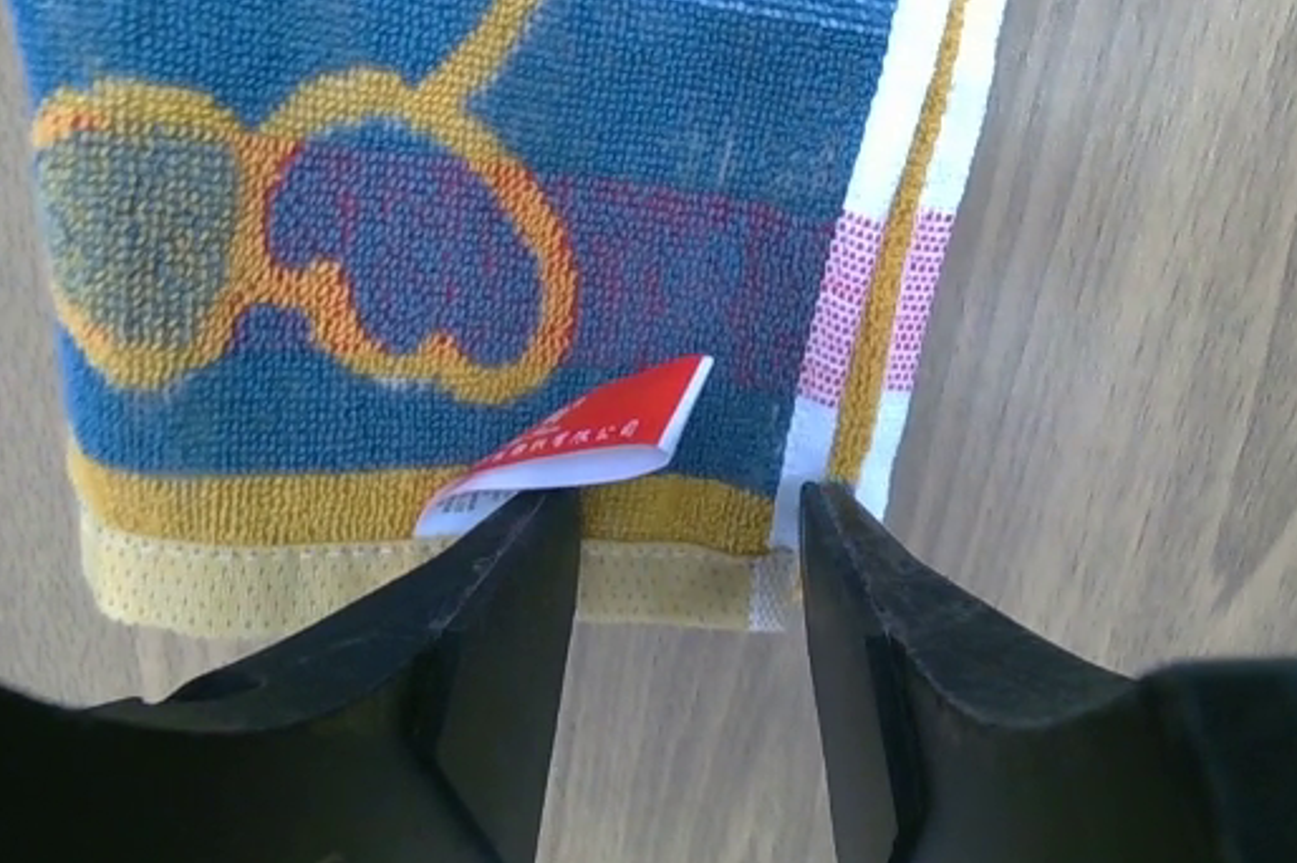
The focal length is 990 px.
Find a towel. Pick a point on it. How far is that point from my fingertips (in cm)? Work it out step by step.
Where the fingertips would meet: at (687, 495), depth ≈ 14.9 cm
Towel: at (470, 94), depth ≈ 13.7 cm
Forward = object depth − fingertip depth = 13.7 − 14.9 = -1.2 cm
Right of the fingertips ≈ -3.0 cm
Down from the fingertips ≈ -5.7 cm
Distance = √(forward² + right² + down²) = √((-1.2)² + (-3.0)² + (-5.7)²) = 6.6 cm
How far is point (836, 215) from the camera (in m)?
0.141
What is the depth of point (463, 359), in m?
0.149
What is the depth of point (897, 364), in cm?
15.2
